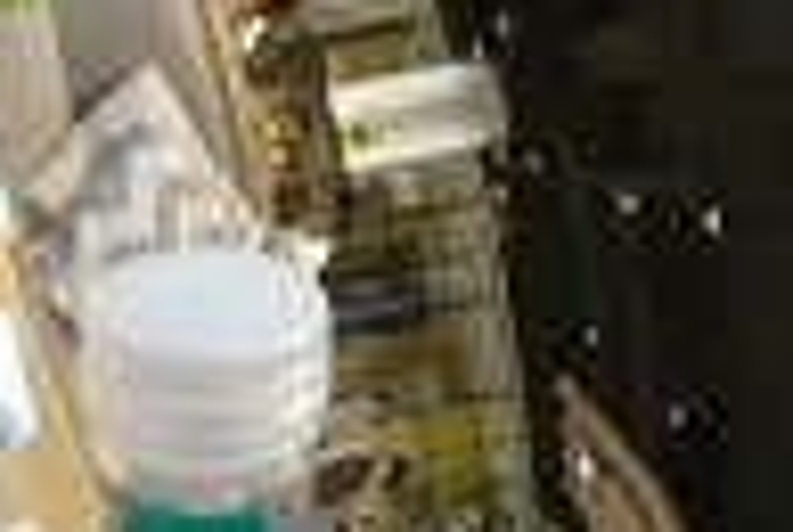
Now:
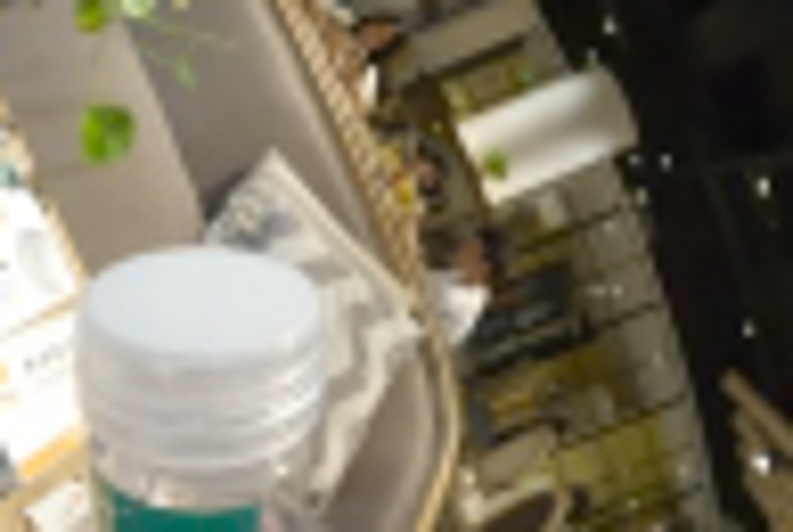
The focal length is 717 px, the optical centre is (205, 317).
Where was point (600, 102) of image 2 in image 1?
[477, 94]
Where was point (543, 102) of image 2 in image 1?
[419, 84]
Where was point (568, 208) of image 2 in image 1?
[423, 190]
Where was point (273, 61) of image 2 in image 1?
out of view
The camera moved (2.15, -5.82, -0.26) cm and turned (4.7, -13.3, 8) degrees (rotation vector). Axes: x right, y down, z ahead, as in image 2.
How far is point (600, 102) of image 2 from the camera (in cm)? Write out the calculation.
Match in image 1: (477, 94)
Lens distortion: too large to triangulate
Depth by eye ≈ 446.2 cm
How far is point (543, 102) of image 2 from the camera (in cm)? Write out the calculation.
Match in image 1: (419, 84)
Lens distortion: too large to triangulate
Depth by eye ≈ 459.1 cm
